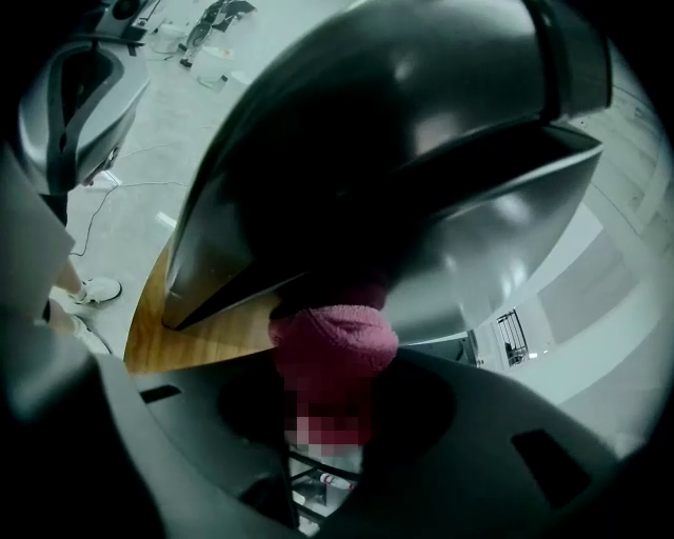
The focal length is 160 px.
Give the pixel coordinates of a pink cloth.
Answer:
(335, 338)

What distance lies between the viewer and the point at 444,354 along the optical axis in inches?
34.51

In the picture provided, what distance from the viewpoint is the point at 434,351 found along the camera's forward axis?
936 mm

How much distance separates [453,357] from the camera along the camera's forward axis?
826mm
